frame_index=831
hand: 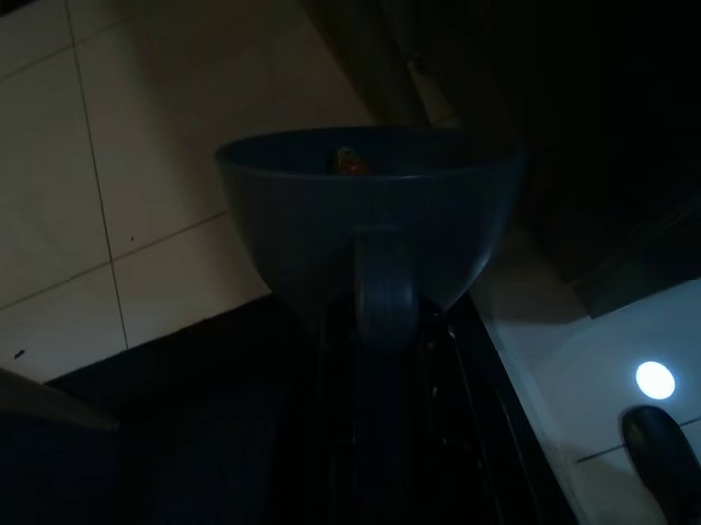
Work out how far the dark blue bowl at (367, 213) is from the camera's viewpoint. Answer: 0.113 m.
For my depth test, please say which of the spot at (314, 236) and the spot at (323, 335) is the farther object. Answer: The spot at (314, 236).
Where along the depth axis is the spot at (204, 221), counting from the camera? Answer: 0.783 m.
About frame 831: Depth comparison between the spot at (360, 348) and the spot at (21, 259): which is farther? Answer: The spot at (21, 259).
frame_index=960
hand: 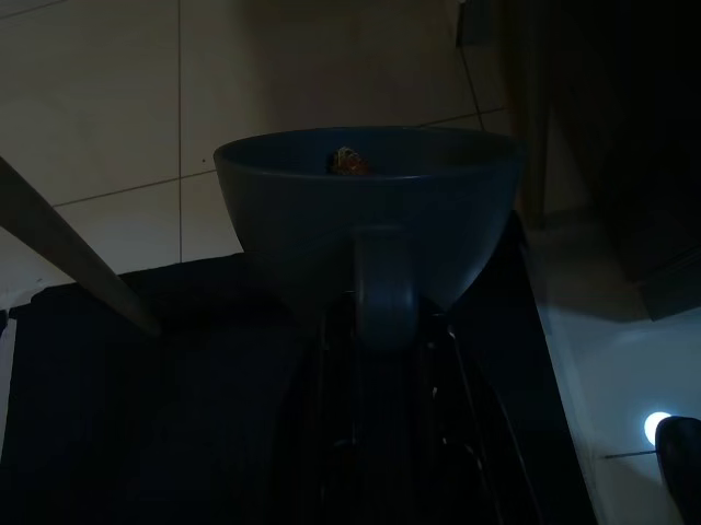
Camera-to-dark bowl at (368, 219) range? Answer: 0.115 m.
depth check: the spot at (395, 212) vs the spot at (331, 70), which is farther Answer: The spot at (331, 70).
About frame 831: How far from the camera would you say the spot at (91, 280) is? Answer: 0.786 m.
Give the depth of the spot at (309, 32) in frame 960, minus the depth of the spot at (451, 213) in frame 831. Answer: 0.748 m.
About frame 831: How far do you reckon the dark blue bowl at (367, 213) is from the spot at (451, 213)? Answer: 0.023 m.
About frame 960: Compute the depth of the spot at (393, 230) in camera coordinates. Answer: 0.114 m.
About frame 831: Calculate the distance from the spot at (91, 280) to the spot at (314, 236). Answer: 0.805 m.
